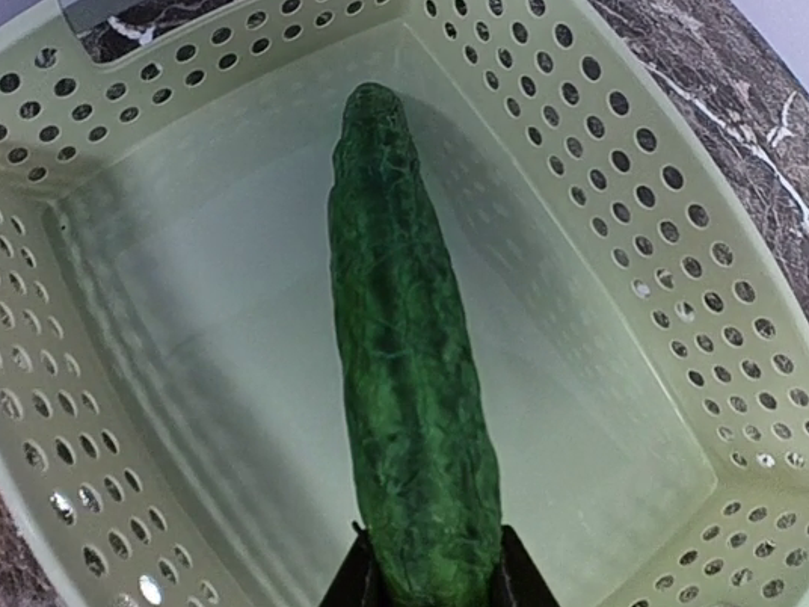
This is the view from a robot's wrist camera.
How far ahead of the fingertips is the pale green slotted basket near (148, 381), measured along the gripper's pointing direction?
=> approx. 7.5 centimetres
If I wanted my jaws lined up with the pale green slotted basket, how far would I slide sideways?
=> left 10.5 centimetres
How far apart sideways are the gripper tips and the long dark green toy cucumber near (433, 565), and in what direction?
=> left 0.1 centimetres
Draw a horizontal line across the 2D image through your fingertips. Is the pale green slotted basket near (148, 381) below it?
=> no
